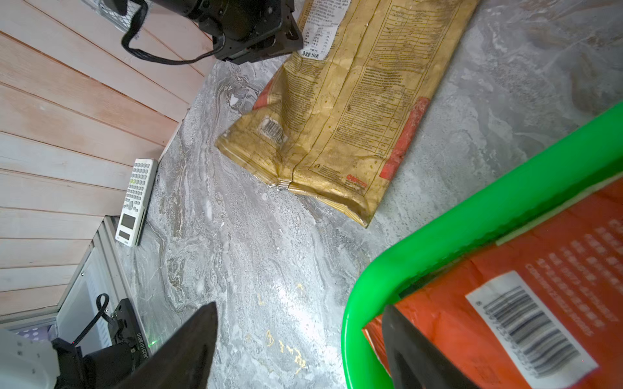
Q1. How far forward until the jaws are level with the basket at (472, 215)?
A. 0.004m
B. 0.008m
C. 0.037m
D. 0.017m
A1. C.

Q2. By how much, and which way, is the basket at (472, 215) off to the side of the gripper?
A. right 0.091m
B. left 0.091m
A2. A.

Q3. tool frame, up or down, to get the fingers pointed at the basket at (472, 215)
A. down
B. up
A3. B.

